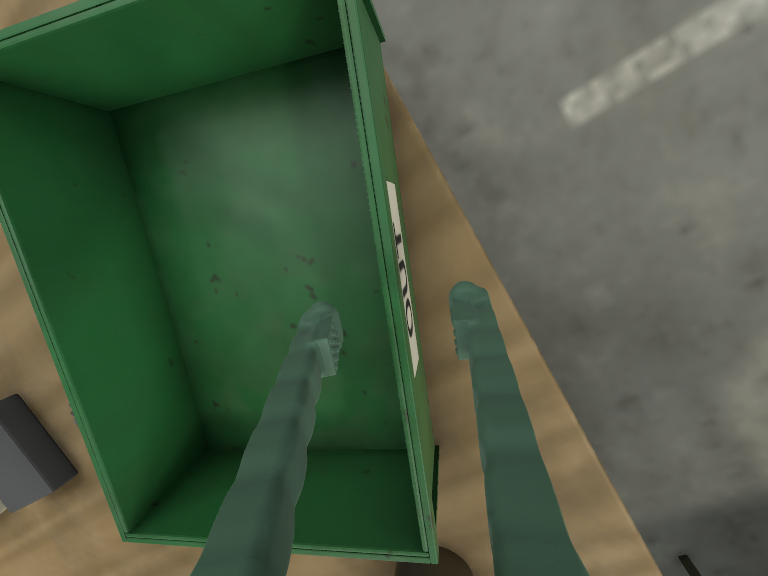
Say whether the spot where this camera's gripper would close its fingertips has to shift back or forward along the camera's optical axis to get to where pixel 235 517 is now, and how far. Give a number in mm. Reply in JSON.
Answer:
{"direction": "back", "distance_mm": 106}

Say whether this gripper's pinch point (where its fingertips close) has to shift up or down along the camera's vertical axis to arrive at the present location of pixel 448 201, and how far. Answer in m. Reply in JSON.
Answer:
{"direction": "up", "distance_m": 0.080}

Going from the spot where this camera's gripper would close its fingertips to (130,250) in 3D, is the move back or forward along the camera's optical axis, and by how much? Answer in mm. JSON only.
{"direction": "forward", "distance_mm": 116}

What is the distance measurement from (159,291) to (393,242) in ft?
0.842

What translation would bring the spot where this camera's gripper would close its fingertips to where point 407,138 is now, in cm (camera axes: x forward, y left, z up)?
(7.8, -1.2, 12.6)

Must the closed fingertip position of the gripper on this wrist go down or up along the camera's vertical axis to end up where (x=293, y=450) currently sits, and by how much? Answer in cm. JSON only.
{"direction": "down", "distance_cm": 2.7}

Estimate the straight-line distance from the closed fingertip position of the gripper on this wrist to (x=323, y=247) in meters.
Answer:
0.129

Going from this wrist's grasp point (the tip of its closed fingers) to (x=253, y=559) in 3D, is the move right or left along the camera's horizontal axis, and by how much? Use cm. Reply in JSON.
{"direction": "left", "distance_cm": 2.8}

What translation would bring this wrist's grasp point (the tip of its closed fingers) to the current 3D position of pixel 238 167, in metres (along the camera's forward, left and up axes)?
(0.103, 0.126, 0.114)

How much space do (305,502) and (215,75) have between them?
1.105ft

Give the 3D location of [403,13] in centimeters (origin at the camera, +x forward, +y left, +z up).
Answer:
(96.7, -5.6, 79.4)

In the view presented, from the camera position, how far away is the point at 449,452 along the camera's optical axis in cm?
30.6

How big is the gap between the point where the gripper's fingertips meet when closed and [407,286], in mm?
69

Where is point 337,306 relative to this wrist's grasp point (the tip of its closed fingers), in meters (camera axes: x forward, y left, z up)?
(0.116, 0.046, -0.002)

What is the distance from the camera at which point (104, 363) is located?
259 millimetres

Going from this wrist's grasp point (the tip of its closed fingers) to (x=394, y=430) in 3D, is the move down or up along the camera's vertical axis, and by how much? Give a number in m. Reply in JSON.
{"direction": "down", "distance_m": 0.117}

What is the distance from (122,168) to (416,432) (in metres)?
0.323

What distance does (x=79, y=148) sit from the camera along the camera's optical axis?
0.844 feet

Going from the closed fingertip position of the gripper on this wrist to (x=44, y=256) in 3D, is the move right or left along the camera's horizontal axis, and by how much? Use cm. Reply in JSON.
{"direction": "left", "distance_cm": 23.7}

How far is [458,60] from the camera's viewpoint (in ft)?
3.180
